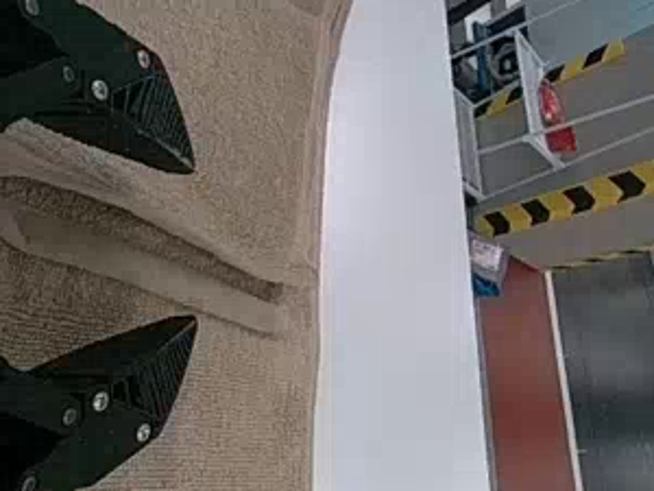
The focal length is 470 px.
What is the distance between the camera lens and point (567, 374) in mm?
2667

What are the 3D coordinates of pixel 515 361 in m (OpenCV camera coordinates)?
(0.908, 0.556, 2.209)

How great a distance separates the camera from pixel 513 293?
7.827 feet

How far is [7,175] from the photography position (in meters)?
0.180

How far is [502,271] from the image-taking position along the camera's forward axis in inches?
79.62

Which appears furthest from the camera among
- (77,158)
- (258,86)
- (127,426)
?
(258,86)

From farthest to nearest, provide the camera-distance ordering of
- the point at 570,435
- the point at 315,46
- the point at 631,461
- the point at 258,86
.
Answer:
1. the point at 631,461
2. the point at 570,435
3. the point at 315,46
4. the point at 258,86

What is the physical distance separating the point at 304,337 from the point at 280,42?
186 mm

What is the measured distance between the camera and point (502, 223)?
215.3cm

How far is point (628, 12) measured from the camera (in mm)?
1933

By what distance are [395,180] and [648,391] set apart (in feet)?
15.427

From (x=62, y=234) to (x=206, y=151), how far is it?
8.3cm

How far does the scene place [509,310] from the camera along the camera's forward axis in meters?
2.294

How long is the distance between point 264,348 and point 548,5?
8.590 feet

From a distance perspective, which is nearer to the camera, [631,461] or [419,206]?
[419,206]

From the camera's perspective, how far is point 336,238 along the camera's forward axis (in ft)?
1.058

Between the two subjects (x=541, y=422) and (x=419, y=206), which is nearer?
(x=419, y=206)

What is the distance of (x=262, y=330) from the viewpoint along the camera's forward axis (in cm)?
24.5

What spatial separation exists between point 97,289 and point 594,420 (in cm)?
330.2

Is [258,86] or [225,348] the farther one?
[258,86]

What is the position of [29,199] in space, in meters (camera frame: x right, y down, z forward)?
(-0.112, -0.017, 0.188)

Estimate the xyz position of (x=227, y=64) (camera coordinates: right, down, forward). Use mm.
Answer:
(-56, -103, 273)

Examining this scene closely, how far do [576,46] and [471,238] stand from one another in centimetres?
103.5
